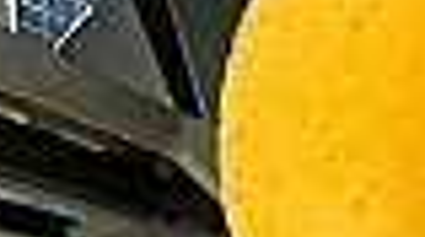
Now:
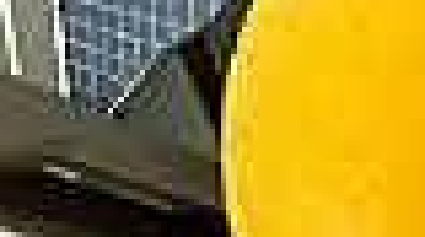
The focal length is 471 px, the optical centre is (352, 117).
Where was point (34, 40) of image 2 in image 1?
out of view
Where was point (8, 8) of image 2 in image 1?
out of view
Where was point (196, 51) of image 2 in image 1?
out of view
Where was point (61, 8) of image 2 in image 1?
out of view
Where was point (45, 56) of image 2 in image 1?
out of view
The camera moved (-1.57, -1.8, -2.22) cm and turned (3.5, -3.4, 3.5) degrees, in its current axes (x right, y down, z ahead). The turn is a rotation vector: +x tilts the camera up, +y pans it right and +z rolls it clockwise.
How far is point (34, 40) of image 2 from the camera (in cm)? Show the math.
In image 1: out of view, so can't triangulate
Estimated depth ≈ 106.8 cm
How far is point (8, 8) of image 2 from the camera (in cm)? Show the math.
In image 1: out of view, so can't triangulate
Estimated depth ≈ 100.5 cm
